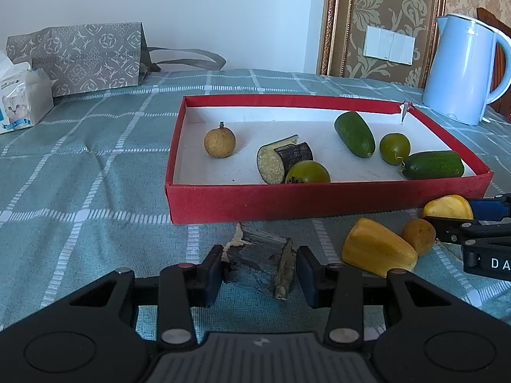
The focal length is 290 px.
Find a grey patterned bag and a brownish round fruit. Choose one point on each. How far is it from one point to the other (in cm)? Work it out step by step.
Grey patterned bag: pixel (86, 57), depth ≈ 40.1 cm
Brownish round fruit: pixel (220, 140), depth ≈ 25.3 cm
Gap in the image plane ≈ 32.7 cm
Depth gap = 40.1 − 25.3 = 14.8 cm
Straight-line distance = √(gap in the image plane² + depth gap²) = √(32.7² + 14.8²) = 35.9 cm
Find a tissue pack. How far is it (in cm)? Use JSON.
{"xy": [25, 94], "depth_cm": 28.7}
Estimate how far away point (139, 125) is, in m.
0.326
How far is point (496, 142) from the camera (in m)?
0.422
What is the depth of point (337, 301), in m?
0.077
